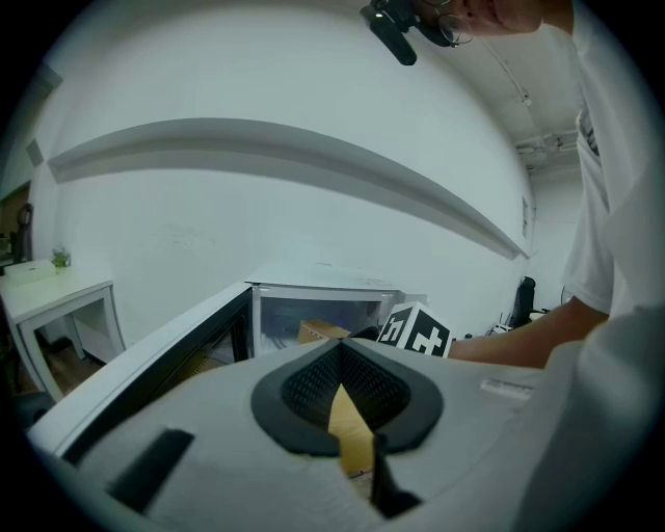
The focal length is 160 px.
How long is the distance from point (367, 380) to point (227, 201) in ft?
2.53

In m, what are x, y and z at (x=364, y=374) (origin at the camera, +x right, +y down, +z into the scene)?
(0.016, 0.061, 0.076)

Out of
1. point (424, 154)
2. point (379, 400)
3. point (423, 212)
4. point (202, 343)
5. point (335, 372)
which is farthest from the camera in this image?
point (423, 212)

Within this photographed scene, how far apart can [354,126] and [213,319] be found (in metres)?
0.78

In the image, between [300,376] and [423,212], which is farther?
[423,212]

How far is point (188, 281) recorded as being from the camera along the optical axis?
554 millimetres

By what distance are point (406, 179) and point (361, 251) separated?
1.523 feet

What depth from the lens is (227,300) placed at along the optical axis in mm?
186

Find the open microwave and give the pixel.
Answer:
(311, 312)

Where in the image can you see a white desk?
(53, 301)

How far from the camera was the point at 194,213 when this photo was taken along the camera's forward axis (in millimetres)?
535

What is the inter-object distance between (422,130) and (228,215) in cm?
106.4

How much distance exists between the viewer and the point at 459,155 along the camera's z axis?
0.73 m

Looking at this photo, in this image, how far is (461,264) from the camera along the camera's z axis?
1.05 m

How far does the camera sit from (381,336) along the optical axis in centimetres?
18.5

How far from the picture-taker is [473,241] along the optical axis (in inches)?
42.24

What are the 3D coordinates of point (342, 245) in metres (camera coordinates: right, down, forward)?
(0.035, -0.090, 0.739)

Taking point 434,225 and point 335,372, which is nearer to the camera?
point 335,372

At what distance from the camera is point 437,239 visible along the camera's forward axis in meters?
0.93
